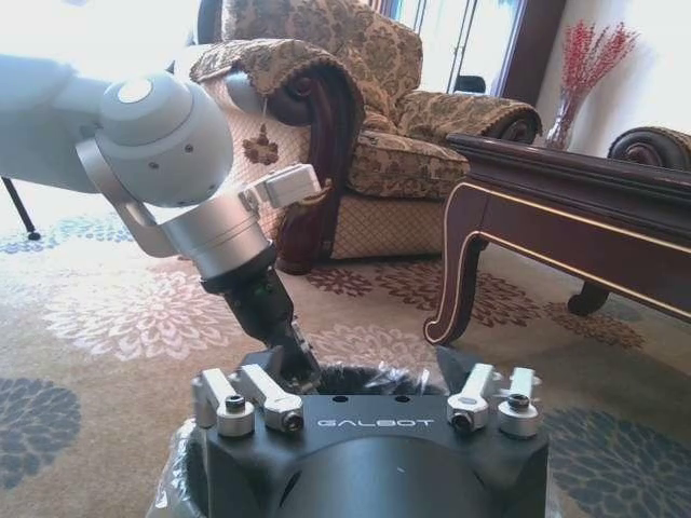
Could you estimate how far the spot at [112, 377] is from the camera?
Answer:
751 millimetres
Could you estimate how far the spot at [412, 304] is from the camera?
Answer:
1300 millimetres
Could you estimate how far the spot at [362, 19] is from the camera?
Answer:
1856 millimetres
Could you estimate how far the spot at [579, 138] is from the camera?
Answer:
2805 millimetres
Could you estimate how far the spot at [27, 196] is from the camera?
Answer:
1646 millimetres
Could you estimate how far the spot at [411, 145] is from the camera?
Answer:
1412 millimetres
